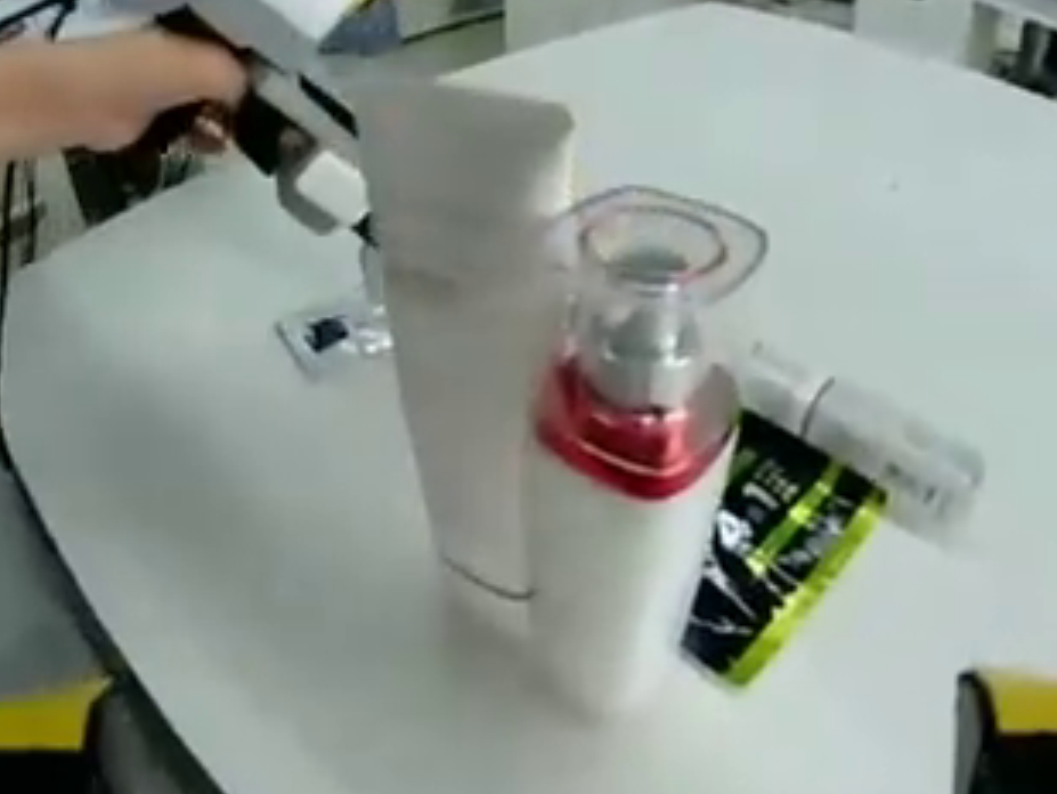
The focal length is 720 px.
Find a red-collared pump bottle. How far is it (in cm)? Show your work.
Location: (631, 443)
Edge pixels: (530, 436), (726, 468)
Apparent size = √((726 − 530)² + (468 − 436)²) = 199 px
True size ≈ 4.2 cm
Depth = focal length × true size ÷ apparent size = 720 × 4.2 ÷ 199 = 15.2 cm
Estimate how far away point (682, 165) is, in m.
0.54
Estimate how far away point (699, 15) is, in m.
0.98
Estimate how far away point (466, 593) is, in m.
0.25
